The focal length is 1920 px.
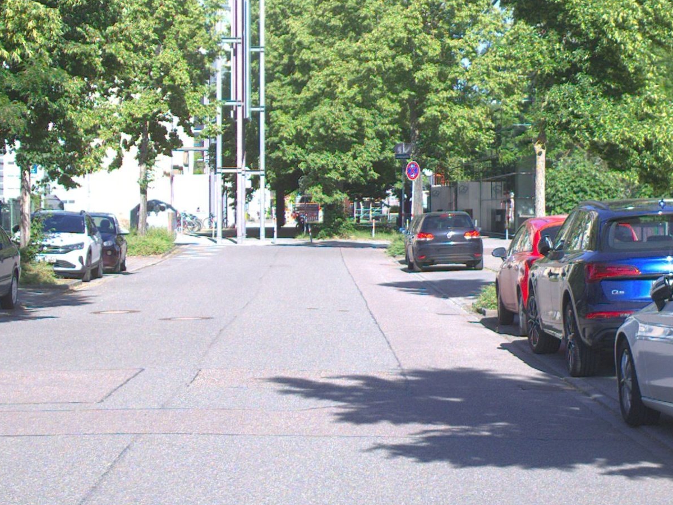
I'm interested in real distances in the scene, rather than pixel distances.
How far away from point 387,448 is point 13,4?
10.8 m

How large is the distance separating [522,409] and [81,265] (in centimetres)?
2604

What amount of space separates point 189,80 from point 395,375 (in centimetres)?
4317

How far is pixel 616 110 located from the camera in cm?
2889

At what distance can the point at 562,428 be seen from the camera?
46.9 ft

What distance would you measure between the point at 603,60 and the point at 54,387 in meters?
14.0

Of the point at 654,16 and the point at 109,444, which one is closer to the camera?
the point at 109,444

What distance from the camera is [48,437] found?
44.1ft

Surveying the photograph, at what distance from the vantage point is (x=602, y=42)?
29407 mm

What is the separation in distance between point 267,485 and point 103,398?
5294 mm

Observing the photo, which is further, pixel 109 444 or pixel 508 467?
pixel 109 444

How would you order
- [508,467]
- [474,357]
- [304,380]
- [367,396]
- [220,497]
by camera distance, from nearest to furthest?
[220,497], [508,467], [367,396], [304,380], [474,357]

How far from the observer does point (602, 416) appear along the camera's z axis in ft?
50.1

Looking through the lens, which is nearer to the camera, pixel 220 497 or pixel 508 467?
pixel 220 497

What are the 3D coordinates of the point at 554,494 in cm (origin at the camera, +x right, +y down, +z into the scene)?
(123, 136, 1088)

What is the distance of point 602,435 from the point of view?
13864mm

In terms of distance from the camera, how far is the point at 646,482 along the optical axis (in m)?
11.3

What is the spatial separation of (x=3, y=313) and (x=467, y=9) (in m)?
33.2

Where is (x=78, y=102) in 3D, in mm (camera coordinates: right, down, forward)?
(-5114, -2943, 38163)

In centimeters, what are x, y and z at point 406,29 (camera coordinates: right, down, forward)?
(220, -693, 6011)

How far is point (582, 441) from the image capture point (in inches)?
526

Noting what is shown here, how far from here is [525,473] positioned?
11.8 metres

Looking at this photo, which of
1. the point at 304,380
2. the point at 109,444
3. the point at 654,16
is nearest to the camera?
the point at 109,444
